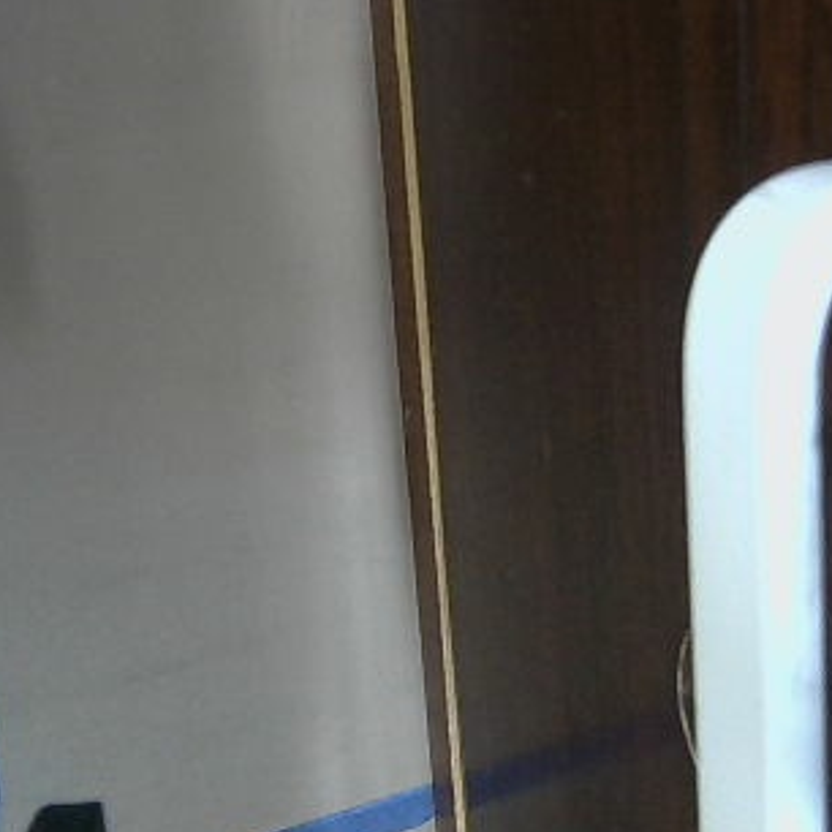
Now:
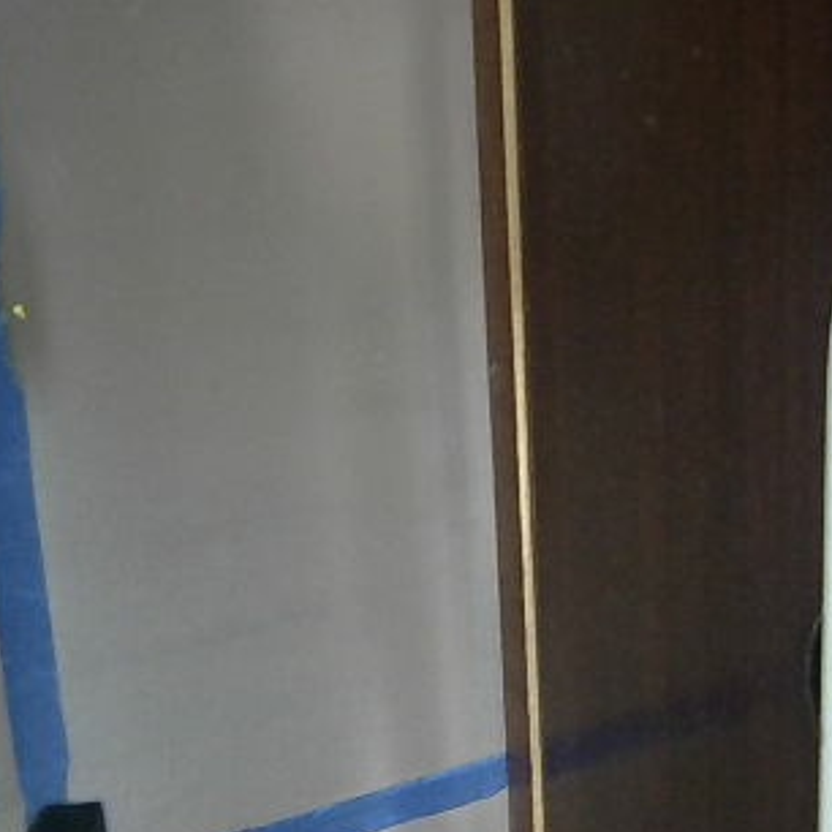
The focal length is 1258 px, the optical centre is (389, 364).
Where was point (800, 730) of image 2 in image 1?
[674, 742]
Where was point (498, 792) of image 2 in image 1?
[424, 823]
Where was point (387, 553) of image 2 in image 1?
[307, 591]
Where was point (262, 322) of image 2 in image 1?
[180, 372]
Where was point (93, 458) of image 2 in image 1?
[19, 504]
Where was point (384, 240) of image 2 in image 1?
[296, 293]
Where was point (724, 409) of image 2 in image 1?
[593, 442]
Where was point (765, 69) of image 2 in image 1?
[613, 130]
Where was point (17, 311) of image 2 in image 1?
out of view
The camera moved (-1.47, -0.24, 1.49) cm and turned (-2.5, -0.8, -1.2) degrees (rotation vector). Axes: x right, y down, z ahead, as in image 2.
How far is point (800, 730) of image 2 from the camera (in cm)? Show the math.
In image 1: (674, 742)
Lens distortion: small
Without the rotation = (674, 742) rotated by (2.5, 0.8, 1.2) degrees = (682, 690)
Shift in x = 682 - 800 = -118 px
Pixels from centre = 682 - 389 = 293 px
Depth = (focal length * move right - pixels from centre * move ahead) / shift = (1258 * (-1.47) - 293 * 1.49) / (-118) = (-1849.26 - 436.57) / (-118) = -2285.83 / (-118) = 19.4 cm
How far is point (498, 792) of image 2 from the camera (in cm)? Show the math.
In image 1: (424, 823)
Lens distortion: small
Without the rotation = (424, 823) rotated by (2.5, 0.8, 1.2) degrees = (432, 763)
Shift in x = 432 - 498 = -66 px
Pixels from centre = 432 - 389 = 43 px
Depth = (focal length * move right - pixels from centre * move ahead) / shift = (1258 * (-1.47) - 43 * 1.49) / (-66) = (-1849.26 - 64.07) / (-66) = -1913.33 / (-66) = 29.0 cm
